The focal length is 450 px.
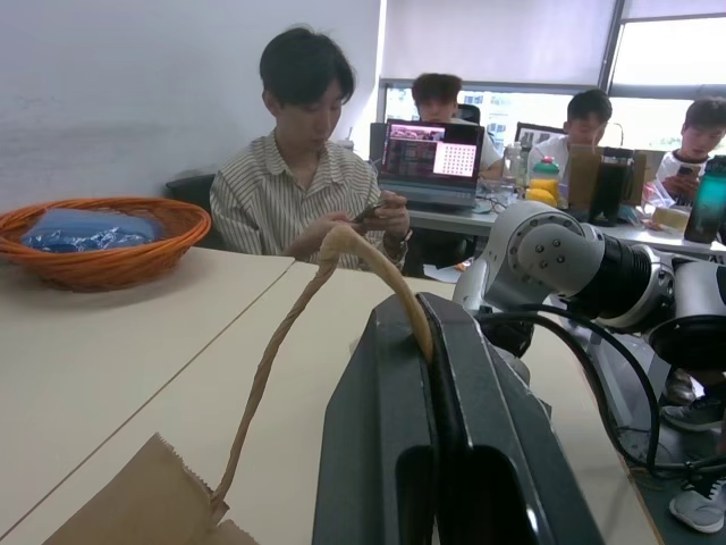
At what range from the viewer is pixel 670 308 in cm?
30.8

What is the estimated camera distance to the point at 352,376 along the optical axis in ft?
0.24

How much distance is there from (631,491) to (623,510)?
21 mm

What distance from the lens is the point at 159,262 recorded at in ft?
2.18

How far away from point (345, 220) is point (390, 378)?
0.94 m

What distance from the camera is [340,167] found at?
1.03 metres

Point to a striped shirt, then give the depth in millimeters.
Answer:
(296,199), 984 millimeters

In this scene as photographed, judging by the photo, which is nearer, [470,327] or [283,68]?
[470,327]

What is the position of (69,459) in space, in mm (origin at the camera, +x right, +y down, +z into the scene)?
(-228, 144, 340)

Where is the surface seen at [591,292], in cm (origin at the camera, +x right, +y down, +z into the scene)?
(16.0, 1.3, 31.4)

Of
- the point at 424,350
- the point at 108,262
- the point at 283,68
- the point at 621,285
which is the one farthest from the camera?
the point at 283,68

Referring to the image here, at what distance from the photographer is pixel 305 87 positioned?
0.89 m

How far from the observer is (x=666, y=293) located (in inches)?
12.06

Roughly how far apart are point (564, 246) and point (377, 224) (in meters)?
0.66

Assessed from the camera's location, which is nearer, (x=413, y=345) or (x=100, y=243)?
(x=413, y=345)

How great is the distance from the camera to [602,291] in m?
0.31

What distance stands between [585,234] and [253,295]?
460 mm

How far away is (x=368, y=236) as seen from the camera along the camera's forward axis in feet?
3.42
